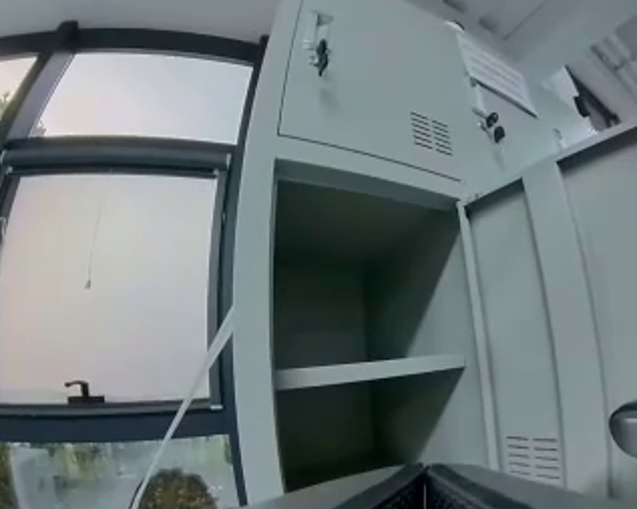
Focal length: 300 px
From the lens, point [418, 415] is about 17.5 inches away.
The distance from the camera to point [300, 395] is 23.9 inches.
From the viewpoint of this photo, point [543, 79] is 56.8 inches away.
